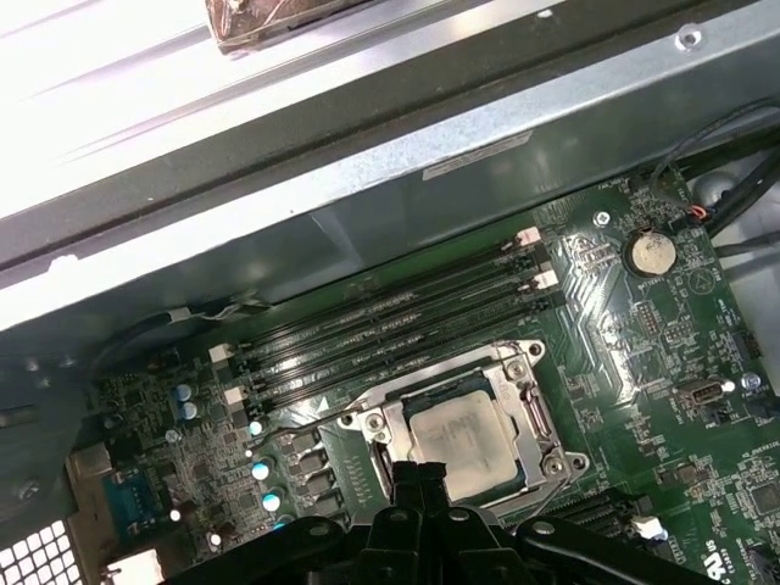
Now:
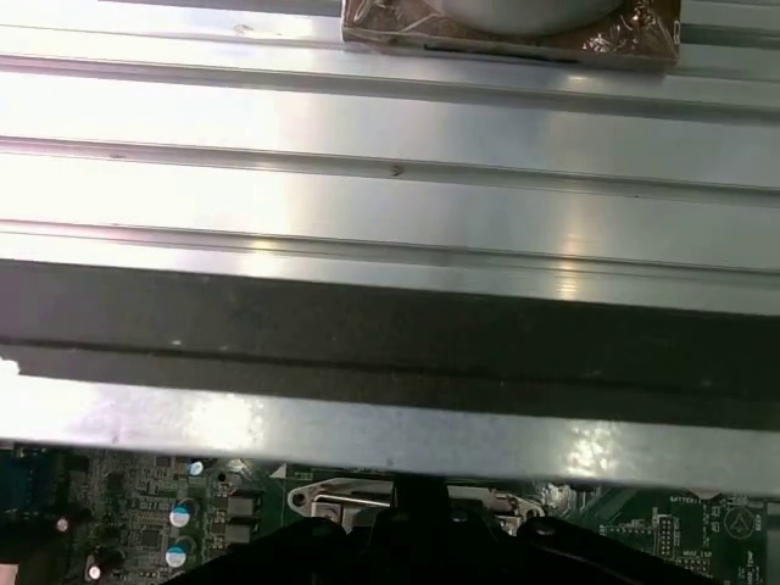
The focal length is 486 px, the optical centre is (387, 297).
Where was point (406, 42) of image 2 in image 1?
[272, 31]
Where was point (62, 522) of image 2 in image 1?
[174, 513]
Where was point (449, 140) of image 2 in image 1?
hidden
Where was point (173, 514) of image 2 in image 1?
[255, 471]
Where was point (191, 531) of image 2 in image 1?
[276, 482]
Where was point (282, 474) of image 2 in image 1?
[325, 406]
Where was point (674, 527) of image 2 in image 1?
[651, 308]
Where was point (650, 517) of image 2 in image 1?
[628, 309]
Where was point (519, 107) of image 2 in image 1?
[386, 41]
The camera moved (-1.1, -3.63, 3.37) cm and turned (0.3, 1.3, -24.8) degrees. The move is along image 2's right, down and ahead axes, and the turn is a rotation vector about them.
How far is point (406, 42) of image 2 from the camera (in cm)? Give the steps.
Match in image 1: (272, 31)
Lens distortion: small
Without the rotation = (272, 31) rotated by (-0.3, -1.3, 24.8) degrees = (383, 7)
Disparity in y = 7 − 42 = -35 px
Pixels from centre = 7 − 297 = -290 px
Depth = (focal length × move down − pixels from centre × move ahead) ÷ disparity = (486 × (-3.63) − (-290) × 3.37) ÷ (-35) = (-1764.18 − (-977.3)) ÷ (-35) = -786.88 ÷ (-35) = 22.5 cm
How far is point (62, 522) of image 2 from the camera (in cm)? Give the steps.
Match in image 1: (174, 513)
Lens distortion: small
Without the rotation = (174, 513) rotated by (-0.3, -1.3, 24.8) degrees = (88, 405)
Disparity in y = 405 − 522 = -117 px
Pixels from centre = 405 − 297 = 108 px
Depth = (focal length × move down − pixels from centre × move ahead) ÷ disparity = (486 × (-3.63) − 108 × 3.37) ÷ (-117) = (-1764.18 − 363.96) ÷ (-117) = -2128.14 ÷ (-117) = 18.2 cm
